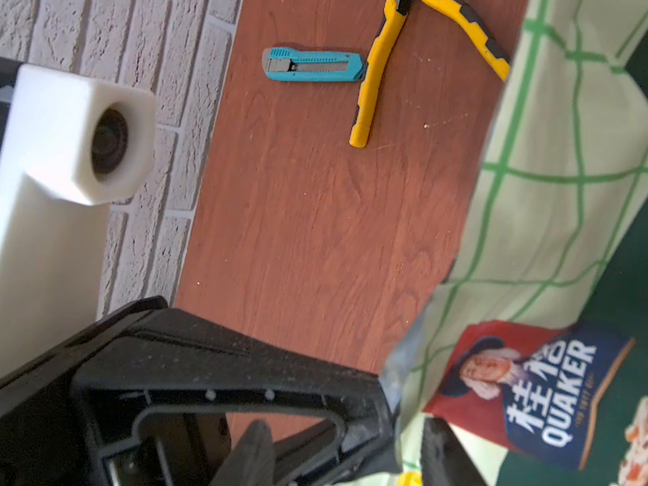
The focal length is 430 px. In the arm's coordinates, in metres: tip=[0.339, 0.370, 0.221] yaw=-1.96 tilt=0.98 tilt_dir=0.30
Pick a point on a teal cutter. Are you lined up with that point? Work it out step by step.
Teal cutter: at (289, 66)
Going straight down, the gripper lands at: (605, 366)
Error right in the picture ≈ -0.263 m
Error up in the picture ≈ 0.265 m
Picture right, in the arm's axes = (cos(yaw), sin(yaw)) = (cos(-1.96), sin(-1.96)) = (-0.379, -0.925)
Picture up, in the arm's axes = (-sin(yaw), cos(yaw)) = (0.925, -0.379)
Move = error right × picture right + error up × picture up = -0.263 × (-0.379, -0.925) + 0.265 × (0.925, -0.379) = (0.345, 0.143) m
New position = tip + move = (0.339, 0.370) + (0.345, 0.143) = (0.684, 0.513) m
Length of the move = √(0.345² + 0.143²) = 0.373 m
Lined up (within 0.02 m)? 0.373 ≥ 0.02, so no
